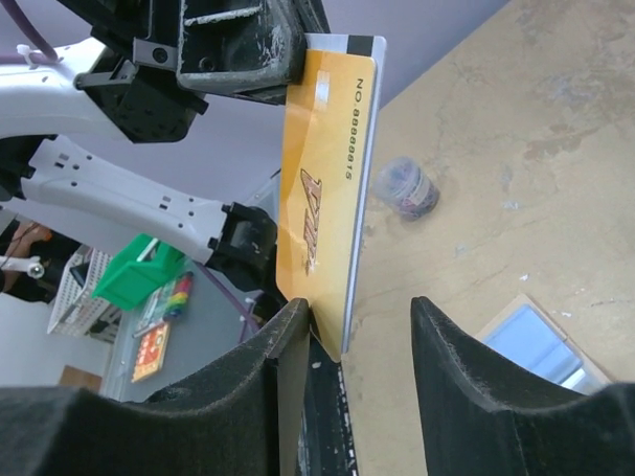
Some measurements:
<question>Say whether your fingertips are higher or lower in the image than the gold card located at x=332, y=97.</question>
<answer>The fingertips are lower in the image.</answer>
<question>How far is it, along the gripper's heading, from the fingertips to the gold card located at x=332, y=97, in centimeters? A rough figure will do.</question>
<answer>The gold card located at x=332, y=97: 3 centimeters.</answer>
